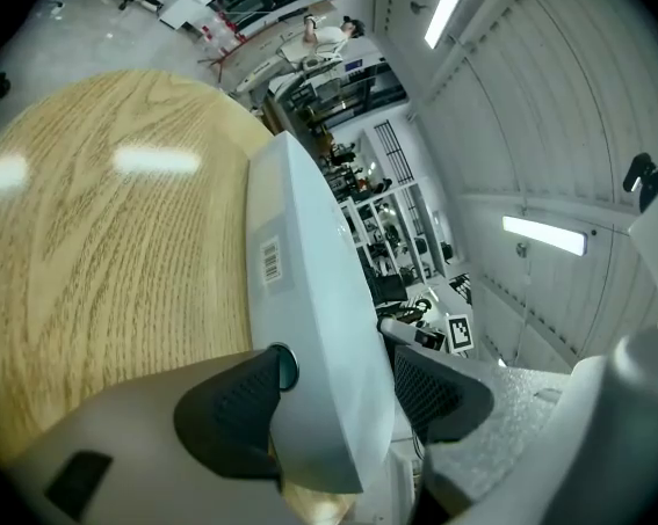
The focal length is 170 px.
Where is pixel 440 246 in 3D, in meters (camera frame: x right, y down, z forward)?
(1.936, -0.282, 2.712)

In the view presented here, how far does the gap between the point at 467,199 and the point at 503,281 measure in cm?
179.2

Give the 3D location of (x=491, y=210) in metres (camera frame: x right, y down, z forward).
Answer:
(2.762, -0.897, 2.236)

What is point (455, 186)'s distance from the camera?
291.8cm

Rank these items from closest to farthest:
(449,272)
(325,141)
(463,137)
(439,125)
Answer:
(463,137) < (439,125) < (449,272) < (325,141)

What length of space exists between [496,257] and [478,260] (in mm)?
662

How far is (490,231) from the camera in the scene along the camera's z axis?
8.147 feet

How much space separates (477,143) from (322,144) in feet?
18.48

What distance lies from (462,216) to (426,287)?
5.722 ft

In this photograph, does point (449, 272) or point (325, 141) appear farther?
point (325, 141)

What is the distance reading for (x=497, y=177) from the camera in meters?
1.79

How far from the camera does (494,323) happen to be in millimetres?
3113

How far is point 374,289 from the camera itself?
2634 millimetres

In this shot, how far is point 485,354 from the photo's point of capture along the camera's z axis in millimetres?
3533

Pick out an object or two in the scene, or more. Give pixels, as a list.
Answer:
- folder [311, 298]

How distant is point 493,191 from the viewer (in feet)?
6.55

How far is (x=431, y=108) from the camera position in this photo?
7.823 ft

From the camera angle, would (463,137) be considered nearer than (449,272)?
Yes
